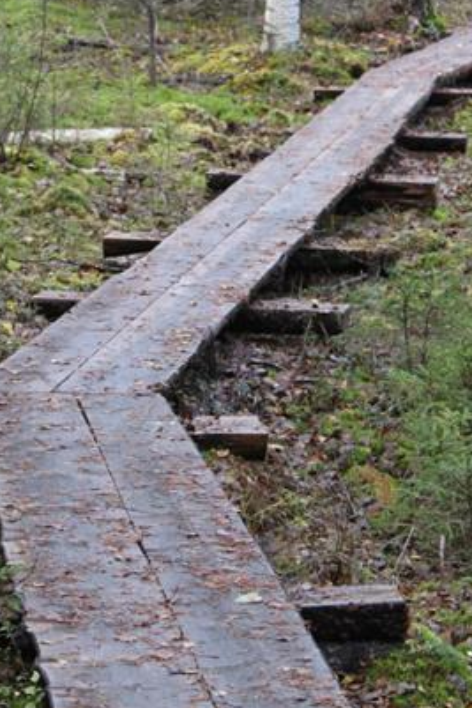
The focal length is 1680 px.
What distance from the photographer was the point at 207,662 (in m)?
4.35

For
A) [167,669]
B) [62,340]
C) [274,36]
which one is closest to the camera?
[167,669]

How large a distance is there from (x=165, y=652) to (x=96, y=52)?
11.1 metres

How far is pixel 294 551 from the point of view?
578 cm

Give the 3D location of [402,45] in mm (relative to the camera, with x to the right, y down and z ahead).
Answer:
(1519, -2823, 15145)

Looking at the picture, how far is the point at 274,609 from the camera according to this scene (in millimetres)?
4698

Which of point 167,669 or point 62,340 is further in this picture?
point 62,340

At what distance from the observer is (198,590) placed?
4800mm

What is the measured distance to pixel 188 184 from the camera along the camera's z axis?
10589mm

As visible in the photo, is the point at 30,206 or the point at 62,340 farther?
the point at 30,206

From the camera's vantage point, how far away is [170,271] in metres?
8.16

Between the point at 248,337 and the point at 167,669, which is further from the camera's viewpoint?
the point at 248,337

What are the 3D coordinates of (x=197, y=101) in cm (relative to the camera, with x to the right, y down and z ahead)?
(-30, -195, 1291)

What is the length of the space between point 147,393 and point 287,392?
3.26 feet

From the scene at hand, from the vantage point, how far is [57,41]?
14465mm

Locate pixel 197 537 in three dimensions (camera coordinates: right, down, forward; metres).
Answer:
(-0.12, 0.56, 5.18)

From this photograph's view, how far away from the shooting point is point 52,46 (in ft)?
46.3

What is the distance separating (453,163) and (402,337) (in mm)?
3866

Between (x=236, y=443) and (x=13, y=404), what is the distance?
845mm

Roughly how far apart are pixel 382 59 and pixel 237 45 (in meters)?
1.39

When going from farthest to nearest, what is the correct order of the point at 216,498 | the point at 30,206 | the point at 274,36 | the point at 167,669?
the point at 274,36
the point at 30,206
the point at 216,498
the point at 167,669

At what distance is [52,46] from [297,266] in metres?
5.93

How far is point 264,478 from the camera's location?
6.28 meters
